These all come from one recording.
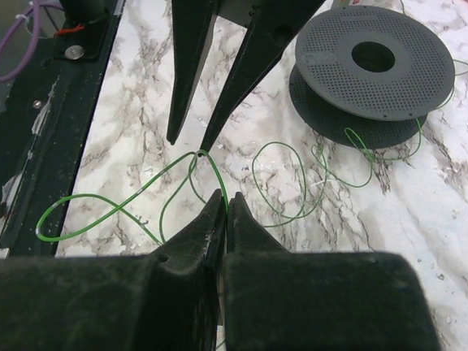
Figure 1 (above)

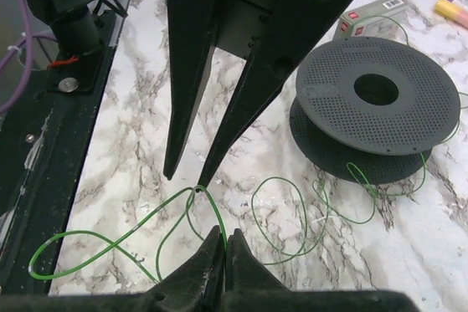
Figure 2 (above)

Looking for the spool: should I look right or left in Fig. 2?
Right
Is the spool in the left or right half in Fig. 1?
Right
